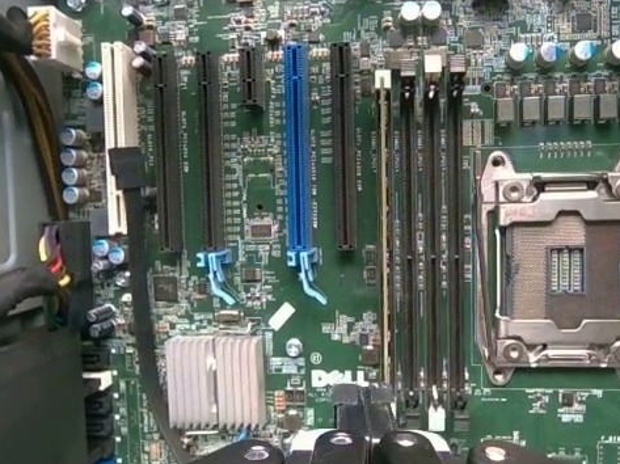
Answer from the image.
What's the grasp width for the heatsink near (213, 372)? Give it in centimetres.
About 4.5cm.
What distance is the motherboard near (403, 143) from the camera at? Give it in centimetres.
About 22.5cm.
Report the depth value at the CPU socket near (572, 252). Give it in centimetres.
About 22.0cm.
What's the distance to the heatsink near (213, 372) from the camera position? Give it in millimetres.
About 237mm.
